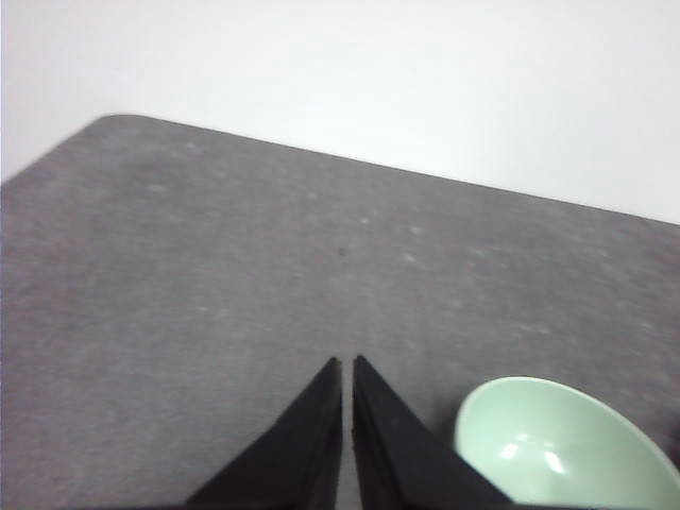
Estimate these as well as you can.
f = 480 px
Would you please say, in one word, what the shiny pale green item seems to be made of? Plastic
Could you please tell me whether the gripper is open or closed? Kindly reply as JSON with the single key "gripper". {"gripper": "closed"}
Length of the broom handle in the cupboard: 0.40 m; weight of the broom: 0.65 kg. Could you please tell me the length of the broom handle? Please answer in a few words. 0.40 m
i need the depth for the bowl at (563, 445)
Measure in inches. 12.7 inches.
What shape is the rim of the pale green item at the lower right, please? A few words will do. Rounded, like an oval
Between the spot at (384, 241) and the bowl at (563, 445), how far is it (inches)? 11.5 inches.
